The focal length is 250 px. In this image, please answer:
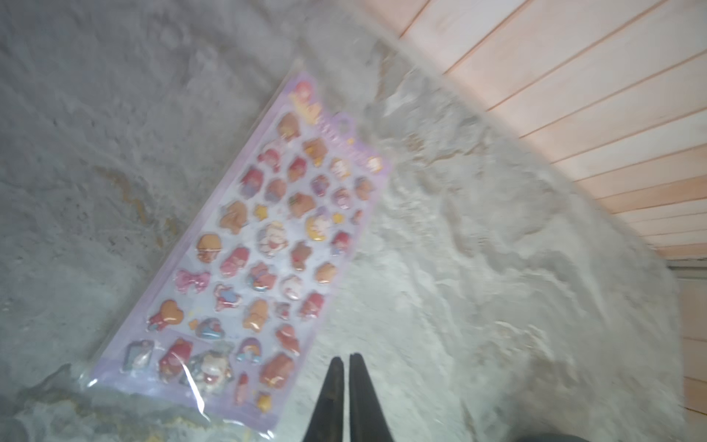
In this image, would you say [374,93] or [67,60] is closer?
[67,60]

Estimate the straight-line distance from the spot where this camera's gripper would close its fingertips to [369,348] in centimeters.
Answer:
9.1

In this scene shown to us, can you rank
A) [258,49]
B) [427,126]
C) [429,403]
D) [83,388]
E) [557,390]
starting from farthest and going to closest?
[557,390], [427,126], [429,403], [258,49], [83,388]

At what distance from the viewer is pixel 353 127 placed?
0.192 meters

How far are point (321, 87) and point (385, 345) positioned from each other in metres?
0.186

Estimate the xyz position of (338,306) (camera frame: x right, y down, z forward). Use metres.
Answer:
(-0.006, 0.052, 0.172)

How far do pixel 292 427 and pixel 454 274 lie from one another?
168 mm

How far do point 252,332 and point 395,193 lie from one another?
0.139m

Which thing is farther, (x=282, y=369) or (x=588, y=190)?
(x=588, y=190)

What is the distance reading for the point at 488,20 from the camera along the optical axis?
0.216m

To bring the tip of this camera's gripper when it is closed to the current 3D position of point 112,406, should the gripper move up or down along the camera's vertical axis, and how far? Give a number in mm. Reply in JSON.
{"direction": "down", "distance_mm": 30}

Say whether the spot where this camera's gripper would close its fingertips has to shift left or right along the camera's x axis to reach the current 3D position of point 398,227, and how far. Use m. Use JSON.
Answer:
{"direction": "right", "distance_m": 0.041}

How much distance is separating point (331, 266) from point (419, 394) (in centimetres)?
12.1

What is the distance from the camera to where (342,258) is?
177mm

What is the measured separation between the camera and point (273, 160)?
16.3cm

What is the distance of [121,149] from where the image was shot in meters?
0.129

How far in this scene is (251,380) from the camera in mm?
144

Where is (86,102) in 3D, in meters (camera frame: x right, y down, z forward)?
(-0.131, -0.058, 0.124)

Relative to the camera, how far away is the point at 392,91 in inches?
8.40

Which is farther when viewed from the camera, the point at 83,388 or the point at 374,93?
the point at 374,93

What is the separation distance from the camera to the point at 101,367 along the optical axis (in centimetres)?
11.7

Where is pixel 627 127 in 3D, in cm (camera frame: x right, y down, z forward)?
(31.6, -10.4, 27.8)

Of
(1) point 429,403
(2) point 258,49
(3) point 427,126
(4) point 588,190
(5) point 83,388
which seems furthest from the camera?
(4) point 588,190

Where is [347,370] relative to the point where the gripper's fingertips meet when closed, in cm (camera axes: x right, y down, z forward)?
(0.0, 4.3, 7.5)

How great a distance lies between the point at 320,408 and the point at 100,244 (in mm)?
131

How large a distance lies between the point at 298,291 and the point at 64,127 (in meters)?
0.141

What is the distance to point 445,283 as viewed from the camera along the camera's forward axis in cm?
21.8
